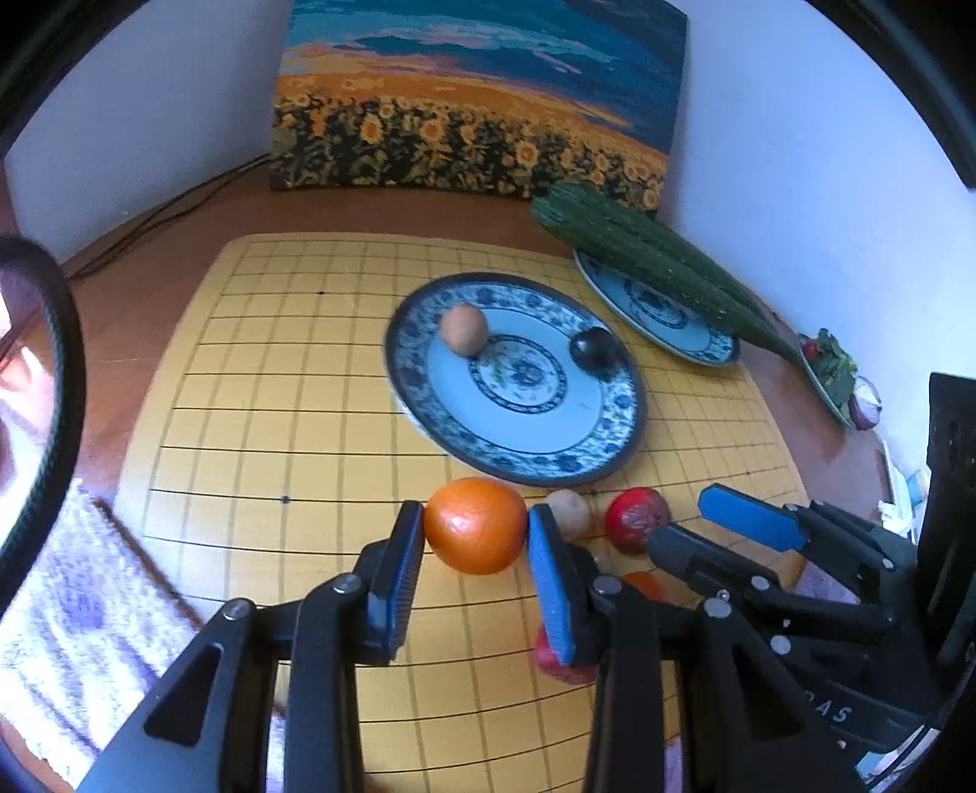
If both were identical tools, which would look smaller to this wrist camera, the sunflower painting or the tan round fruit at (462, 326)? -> The sunflower painting.
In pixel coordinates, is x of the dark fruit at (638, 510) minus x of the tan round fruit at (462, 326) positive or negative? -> Positive.
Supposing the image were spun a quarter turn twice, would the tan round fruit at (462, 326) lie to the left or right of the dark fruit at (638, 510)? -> Right.
